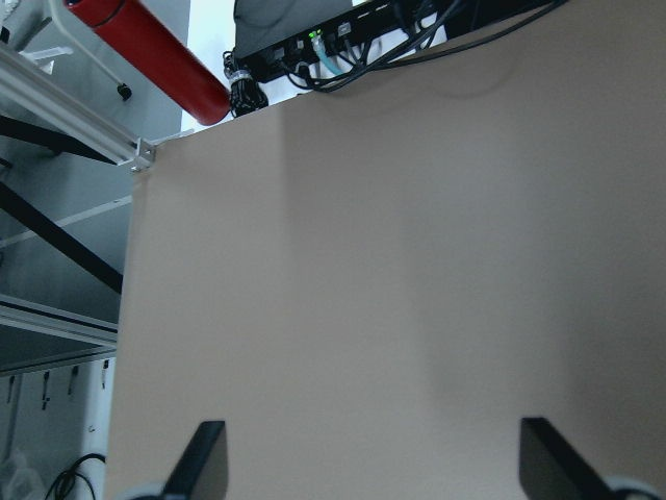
> Does the camera see the spot at pixel x=372, y=164 from a shorter distance than the spot at pixel x=592, y=270?
no
> am i right that the spot at pixel x=337, y=370 is further from camera than the spot at pixel x=609, y=304
yes
> Distance of the spot at pixel x=379, y=155 from the lens?
approx. 18.5 in
> Checking: how far is the spot at pixel x=394, y=419 from my camera right now?
approx. 15.4 in
